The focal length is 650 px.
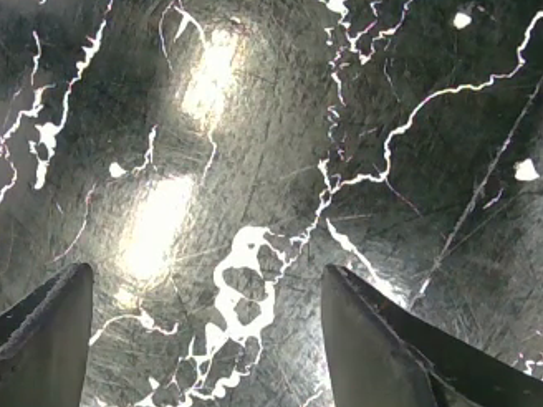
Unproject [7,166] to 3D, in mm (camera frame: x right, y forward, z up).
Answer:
(-103, 244, 15)

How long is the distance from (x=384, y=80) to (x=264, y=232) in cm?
6.4

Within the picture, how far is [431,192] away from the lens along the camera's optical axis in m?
0.208

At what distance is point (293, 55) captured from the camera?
0.688ft

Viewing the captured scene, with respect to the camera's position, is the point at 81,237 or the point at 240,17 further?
the point at 81,237

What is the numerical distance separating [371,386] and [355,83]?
120mm

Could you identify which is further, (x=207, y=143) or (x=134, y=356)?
(x=134, y=356)

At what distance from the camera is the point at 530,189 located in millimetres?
200

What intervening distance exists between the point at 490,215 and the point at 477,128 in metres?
0.027

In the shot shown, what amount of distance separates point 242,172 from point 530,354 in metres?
0.108

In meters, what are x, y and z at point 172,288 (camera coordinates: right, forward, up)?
(-0.036, 0.237, -0.031)

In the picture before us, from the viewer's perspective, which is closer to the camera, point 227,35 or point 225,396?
point 227,35

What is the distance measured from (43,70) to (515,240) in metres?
0.172

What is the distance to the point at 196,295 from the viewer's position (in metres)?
0.235

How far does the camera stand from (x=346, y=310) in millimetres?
127

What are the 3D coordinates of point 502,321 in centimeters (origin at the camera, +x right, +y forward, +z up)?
(7.2, 21.0, -3.7)

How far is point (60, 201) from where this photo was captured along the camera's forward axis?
9.51 inches

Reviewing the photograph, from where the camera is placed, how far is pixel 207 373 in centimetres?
24.0

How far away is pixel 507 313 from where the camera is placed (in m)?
0.209

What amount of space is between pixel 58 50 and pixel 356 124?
11.1 cm

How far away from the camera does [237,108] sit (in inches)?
8.57
